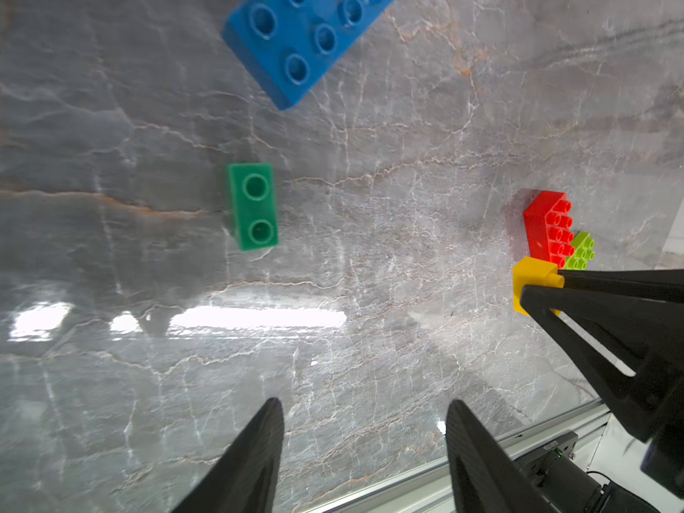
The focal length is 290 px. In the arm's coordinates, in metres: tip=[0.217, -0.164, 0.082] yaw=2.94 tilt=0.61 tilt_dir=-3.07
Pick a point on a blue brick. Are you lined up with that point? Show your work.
Blue brick: at (289, 38)
Spot straight below the gripper: (284, 319)
Offset right in the image ≈ 0.004 m
Offset up in the image ≈ 0.115 m
Image right, in the arm's axes = (cos(yaw), sin(yaw)) = (cos(2.94), sin(2.94)) = (-0.980, 0.200)
Image up, in the arm's axes = (-sin(yaw), cos(yaw)) = (-0.200, -0.980)
Move = offset right × image right + offset up × image up = 0.004 × (-0.980, 0.200) + 0.115 × (-0.200, -0.980) = (-0.027, -0.112) m
New position = tip + move = (0.217, -0.164) + (-0.027, -0.112) = (0.190, -0.276) m
Length of the move = √((-0.027)² + (-0.112)²) = 0.115 m
Lined up (within 0.02 m)? 0.115 ≥ 0.02, so no
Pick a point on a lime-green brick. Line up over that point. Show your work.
Lime-green brick: at (255, 230)
Spot straight below the gripper: (284, 319)
Offset right in the image ≈ -0.015 m
Offset up in the image ≈ 0.051 m
Image right, in the arm's axes = (cos(yaw), sin(yaw)) = (cos(2.94), sin(2.94)) = (-0.980, 0.200)
Image up, in the arm's axes = (-sin(yaw), cos(yaw)) = (-0.200, -0.980)
Move = offset right × image right + offset up × image up = -0.015 × (-0.980, 0.200) + 0.051 × (-0.200, -0.980) = (0.004, -0.053) m
New position = tip + move = (0.217, -0.164) + (0.004, -0.053) = (0.221, -0.217) m
Length of the move = √(0.004² + (-0.053)²) = 0.053 m
Already lined up (within 0.02 m)? 0.053 ≥ 0.02, so no
